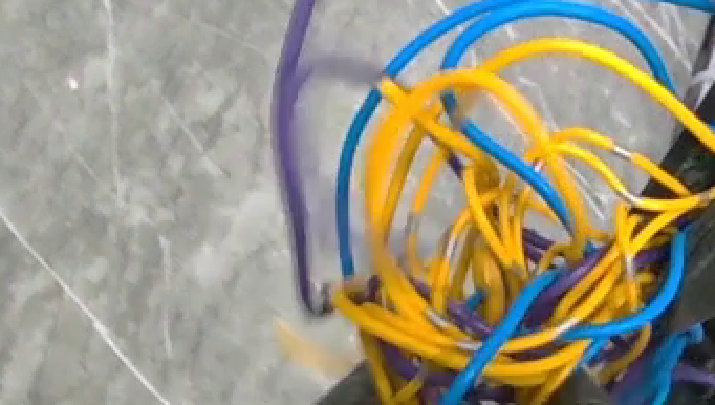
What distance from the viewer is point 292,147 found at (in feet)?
1.262

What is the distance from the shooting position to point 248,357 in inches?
13.55

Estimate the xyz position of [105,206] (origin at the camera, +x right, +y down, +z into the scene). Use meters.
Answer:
(-0.089, 0.002, 0.348)

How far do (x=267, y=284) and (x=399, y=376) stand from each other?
0.773 feet

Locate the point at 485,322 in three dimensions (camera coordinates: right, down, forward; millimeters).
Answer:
(18, 17, 127)

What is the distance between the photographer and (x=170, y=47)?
388mm

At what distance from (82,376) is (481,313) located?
22.4cm

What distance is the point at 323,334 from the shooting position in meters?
0.361

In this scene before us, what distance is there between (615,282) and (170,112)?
0.905 feet

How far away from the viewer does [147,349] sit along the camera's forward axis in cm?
33.2

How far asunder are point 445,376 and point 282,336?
0.234 meters

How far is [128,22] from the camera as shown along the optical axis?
384 millimetres

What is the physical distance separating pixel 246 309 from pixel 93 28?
0.409ft

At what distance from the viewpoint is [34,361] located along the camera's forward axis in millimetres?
316

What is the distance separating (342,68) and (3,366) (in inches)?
7.43

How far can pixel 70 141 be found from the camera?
353 millimetres

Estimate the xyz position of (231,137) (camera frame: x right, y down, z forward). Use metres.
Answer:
(-0.048, -0.025, 0.381)

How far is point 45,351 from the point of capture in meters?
0.318
